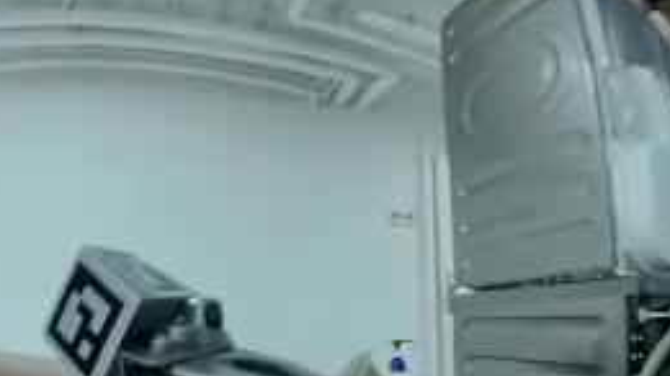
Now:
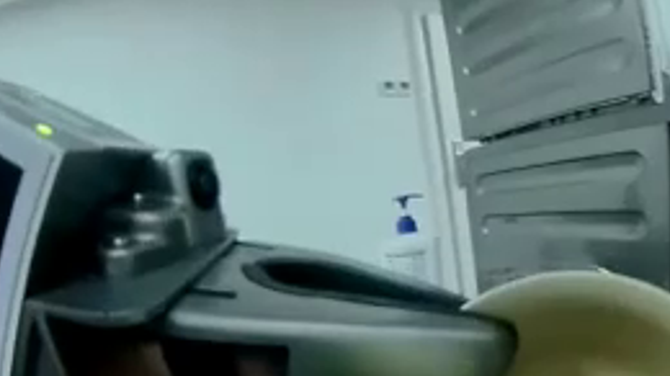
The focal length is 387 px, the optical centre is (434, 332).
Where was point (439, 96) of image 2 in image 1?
[439, 229]
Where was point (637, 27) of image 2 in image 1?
[606, 211]
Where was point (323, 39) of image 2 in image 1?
[343, 166]
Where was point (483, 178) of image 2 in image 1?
[469, 322]
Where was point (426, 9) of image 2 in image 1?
[436, 150]
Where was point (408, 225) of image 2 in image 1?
[398, 365]
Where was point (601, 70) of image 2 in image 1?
[574, 244]
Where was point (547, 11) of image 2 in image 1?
[534, 188]
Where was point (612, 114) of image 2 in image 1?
[580, 283]
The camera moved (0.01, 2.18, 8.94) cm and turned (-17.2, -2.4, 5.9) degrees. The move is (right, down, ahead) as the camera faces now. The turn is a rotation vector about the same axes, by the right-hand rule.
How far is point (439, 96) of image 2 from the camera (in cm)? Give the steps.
Same point in image 1: (439, 229)
Lens distortion: too large to triangulate
Estimated depth ≈ 224.5 cm
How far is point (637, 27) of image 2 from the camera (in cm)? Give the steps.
Same point in image 1: (606, 211)
Lens distortion: too large to triangulate
Estimated depth ≈ 44.1 cm
